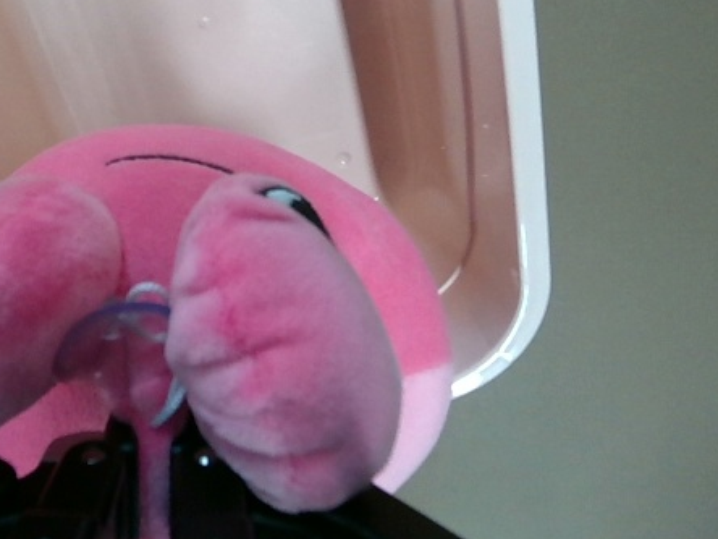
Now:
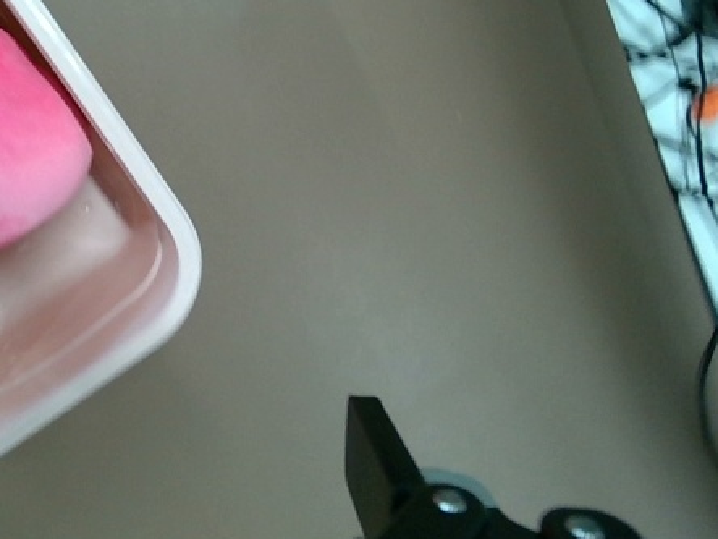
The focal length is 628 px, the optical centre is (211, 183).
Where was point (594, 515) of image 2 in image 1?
on the gripper
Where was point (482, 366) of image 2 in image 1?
[694, 477]
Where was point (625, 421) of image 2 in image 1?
out of view
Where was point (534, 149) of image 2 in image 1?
out of view
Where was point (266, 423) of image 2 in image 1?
hidden
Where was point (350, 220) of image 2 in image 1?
[640, 274]
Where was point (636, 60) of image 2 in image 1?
out of view
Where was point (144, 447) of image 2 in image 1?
hidden
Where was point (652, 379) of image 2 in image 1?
out of view
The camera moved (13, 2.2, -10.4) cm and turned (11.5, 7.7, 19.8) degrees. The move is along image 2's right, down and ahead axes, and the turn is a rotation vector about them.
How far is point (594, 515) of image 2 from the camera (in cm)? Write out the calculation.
In image 1: it moves with the camera, so can't triangulate
Depth ≈ 9.7 cm
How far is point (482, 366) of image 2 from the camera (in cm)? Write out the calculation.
In image 1: (694, 477)
Lens distortion: small
Corrected for the turn = (694, 477) rotated by (-11.5, -7.7, -19.8) degrees = (695, 431)
Parallax in x = 695 - 482 = 213 px
Pixels from centre = 695 - 211 = 484 px
Depth = (focal length * move right - pixels from centre * move ahead) / parallax = (628 * 13 - 484 * (-10.4)) / 213 = (8164 - (-5033.6)) / 213 = 13197.6 / 213 = 62.0 cm
